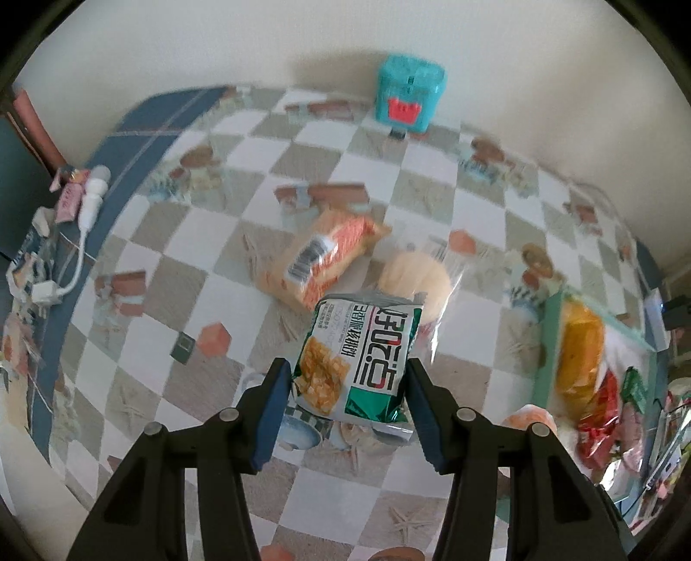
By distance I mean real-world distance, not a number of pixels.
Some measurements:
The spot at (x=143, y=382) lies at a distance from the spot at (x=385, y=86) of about 405 mm.
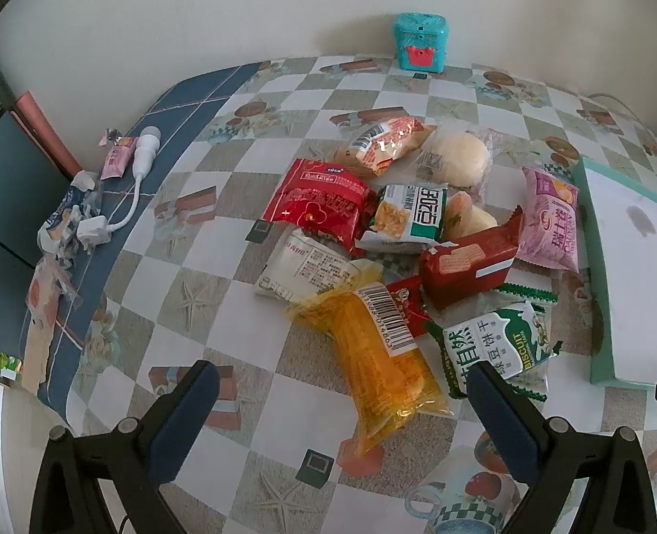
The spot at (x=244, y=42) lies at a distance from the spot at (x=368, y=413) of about 658 mm.
